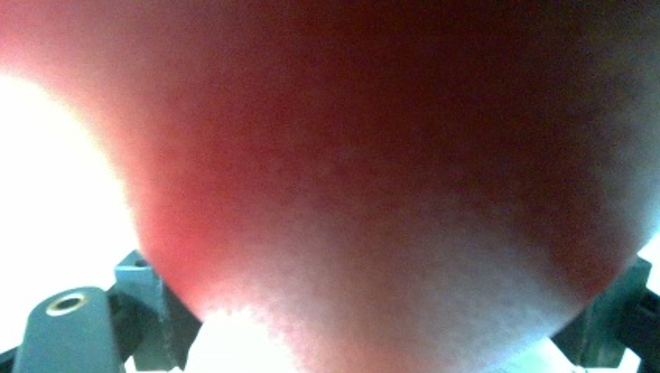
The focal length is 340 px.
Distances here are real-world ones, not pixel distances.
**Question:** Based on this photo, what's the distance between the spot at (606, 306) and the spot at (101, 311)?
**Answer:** 3.8 in

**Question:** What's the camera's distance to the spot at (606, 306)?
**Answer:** 2.6 in

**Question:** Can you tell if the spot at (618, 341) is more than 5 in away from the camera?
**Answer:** no

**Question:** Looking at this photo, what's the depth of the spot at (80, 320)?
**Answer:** 2.3 in

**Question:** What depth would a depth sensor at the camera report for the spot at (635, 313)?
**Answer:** 2.6 in

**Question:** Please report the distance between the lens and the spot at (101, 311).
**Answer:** 2.4 in

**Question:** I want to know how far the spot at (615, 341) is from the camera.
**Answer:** 2.8 in

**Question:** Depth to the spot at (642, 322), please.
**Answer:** 2.6 in

